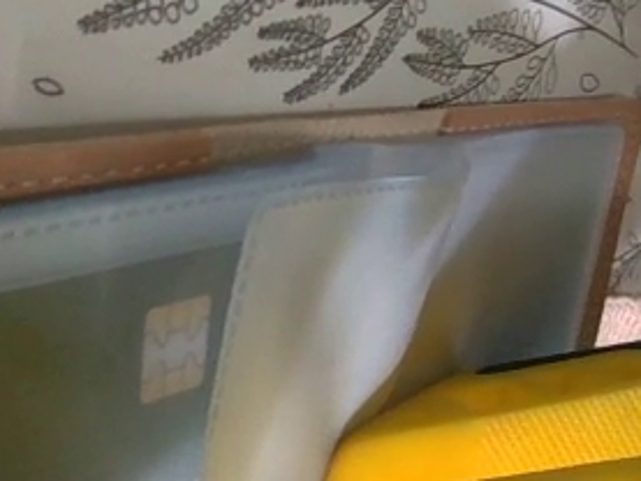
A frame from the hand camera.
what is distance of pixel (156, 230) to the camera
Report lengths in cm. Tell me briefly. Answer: 9.6 cm from the camera.
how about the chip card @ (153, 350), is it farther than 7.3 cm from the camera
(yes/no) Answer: Yes
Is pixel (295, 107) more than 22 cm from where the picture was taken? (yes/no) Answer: No
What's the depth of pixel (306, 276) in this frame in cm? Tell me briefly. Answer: It's roughly 11.4 cm from the lens.
